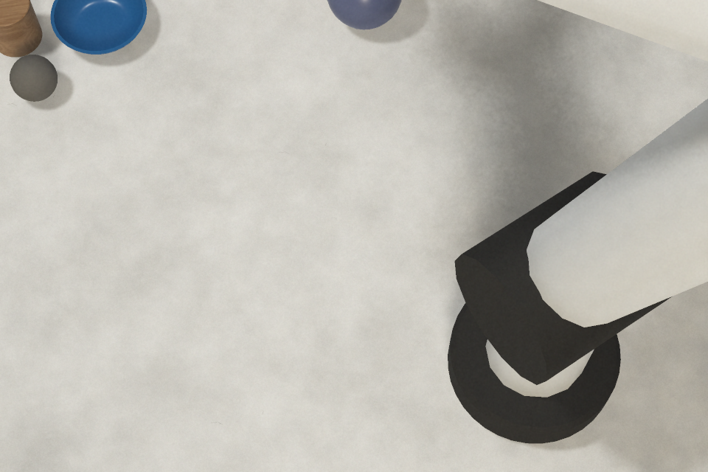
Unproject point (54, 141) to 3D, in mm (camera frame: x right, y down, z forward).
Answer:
(-255, -81, 1085)

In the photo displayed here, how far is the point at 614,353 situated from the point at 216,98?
401 millimetres

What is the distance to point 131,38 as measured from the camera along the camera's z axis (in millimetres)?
1103

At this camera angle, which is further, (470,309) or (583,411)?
(583,411)

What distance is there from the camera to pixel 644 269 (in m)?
0.64

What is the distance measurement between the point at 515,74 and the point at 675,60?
0.463 ft

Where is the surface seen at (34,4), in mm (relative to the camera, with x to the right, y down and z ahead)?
(-286, -207, 1142)

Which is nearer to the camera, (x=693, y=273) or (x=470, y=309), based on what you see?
(x=693, y=273)

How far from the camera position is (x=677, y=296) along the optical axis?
3.375 ft

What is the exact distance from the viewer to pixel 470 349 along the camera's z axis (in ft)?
3.19

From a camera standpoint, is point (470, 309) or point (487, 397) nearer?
point (470, 309)

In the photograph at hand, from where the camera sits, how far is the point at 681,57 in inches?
44.15

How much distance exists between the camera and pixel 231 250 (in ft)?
3.43

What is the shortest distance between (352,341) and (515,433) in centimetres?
14.9

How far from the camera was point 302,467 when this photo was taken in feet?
3.19

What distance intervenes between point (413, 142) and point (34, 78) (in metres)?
0.32

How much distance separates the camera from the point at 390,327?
1.02 m

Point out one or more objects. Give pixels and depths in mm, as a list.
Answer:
- bowl [97, 23]: 1129 mm
